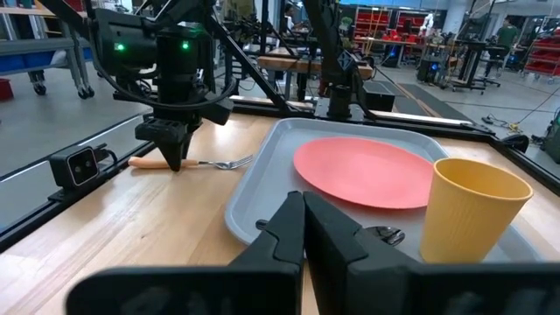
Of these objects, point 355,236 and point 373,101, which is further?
point 373,101

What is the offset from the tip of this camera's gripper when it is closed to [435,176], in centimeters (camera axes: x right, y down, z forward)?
(15.0, 0.1, 18.3)

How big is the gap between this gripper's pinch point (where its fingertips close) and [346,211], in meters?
0.30

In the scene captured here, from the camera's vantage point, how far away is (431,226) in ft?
0.99

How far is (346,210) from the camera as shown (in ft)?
1.29

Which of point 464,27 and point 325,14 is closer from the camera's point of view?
point 325,14

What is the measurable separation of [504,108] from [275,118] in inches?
175.08

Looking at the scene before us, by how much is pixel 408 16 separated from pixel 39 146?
5.29 meters

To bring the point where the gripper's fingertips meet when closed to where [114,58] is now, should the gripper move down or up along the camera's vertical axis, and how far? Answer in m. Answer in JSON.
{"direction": "up", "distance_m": 0.135}

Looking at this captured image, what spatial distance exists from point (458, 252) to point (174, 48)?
1.334 feet

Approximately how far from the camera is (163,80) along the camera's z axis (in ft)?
1.27

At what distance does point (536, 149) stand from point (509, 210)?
3.88m

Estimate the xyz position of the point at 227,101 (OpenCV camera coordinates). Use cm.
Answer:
(-8.4, -9.0, 45.3)

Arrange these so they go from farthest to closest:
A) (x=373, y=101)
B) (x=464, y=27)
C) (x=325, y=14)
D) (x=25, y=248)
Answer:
1. (x=464, y=27)
2. (x=373, y=101)
3. (x=325, y=14)
4. (x=25, y=248)

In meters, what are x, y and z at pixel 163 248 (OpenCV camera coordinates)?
(-0.126, 0.099, 0.306)

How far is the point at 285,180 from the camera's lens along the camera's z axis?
459 millimetres

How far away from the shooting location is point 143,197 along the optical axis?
15.32 inches

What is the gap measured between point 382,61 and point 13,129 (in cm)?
515.1

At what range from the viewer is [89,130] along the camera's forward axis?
264.3 cm

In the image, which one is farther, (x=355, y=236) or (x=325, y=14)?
(x=325, y=14)

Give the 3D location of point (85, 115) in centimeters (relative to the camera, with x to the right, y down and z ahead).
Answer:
(-208.3, -45.6, 300.9)

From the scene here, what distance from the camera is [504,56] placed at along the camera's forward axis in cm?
477.3

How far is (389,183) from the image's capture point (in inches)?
18.39

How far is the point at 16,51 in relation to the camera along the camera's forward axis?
8.368 ft

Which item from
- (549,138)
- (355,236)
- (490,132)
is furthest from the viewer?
(549,138)

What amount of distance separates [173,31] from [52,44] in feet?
11.37

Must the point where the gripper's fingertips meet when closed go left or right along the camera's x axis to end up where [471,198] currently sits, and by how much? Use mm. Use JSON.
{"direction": "right", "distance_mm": 165}
